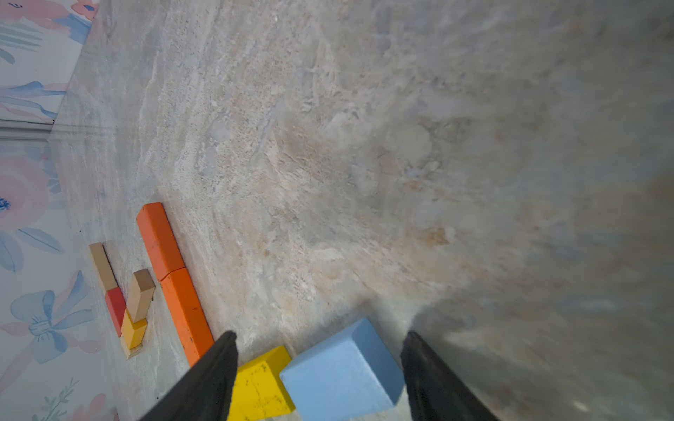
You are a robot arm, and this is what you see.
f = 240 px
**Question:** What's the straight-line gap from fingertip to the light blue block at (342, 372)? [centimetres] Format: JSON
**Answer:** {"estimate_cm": 1.7}

